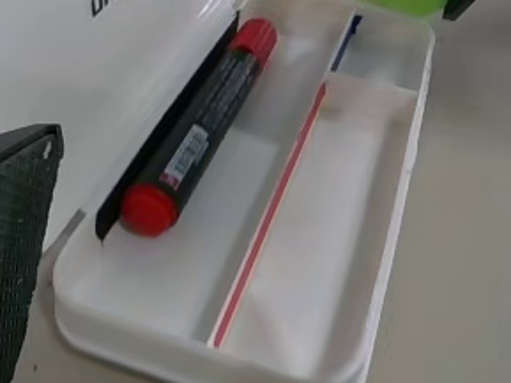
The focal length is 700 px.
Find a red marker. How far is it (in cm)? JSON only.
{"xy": [172, 172], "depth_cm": 22.2}
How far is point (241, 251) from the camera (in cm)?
21.9
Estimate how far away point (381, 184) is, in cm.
24.5
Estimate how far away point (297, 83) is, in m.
0.29
